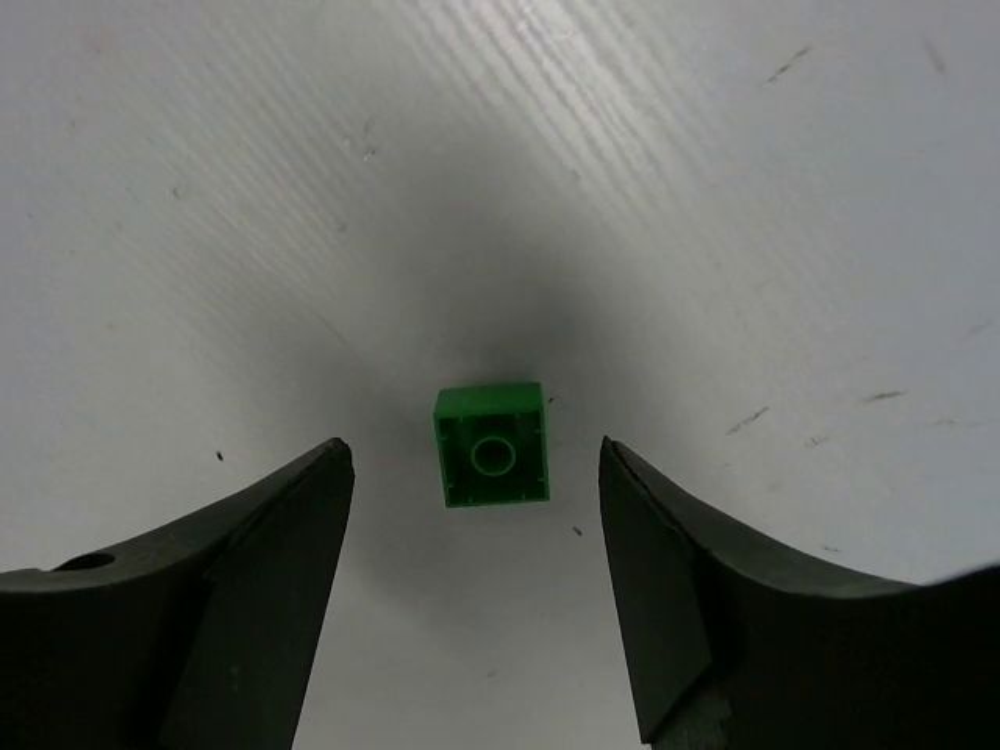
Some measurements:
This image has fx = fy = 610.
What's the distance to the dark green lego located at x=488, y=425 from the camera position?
18.1 cm
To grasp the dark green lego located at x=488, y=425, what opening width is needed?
3.1 cm
